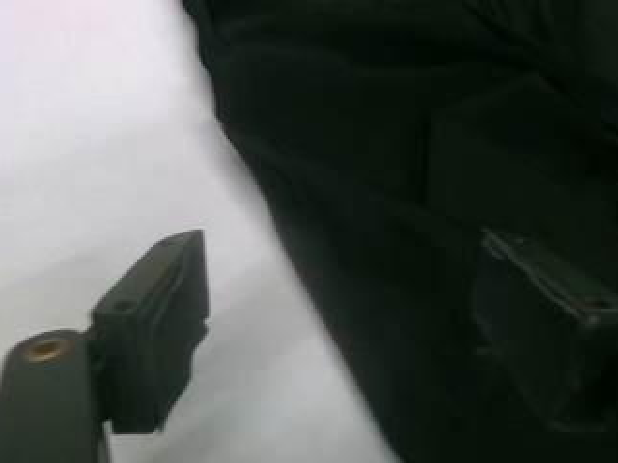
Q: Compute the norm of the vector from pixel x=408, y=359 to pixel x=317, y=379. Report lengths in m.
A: 0.029
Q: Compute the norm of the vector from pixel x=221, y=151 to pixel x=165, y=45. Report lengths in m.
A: 0.065
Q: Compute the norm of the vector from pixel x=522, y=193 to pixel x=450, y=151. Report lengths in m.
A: 0.037
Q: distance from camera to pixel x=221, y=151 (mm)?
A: 167
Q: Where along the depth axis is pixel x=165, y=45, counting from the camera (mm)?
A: 189
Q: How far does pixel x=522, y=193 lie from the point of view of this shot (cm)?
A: 19.1
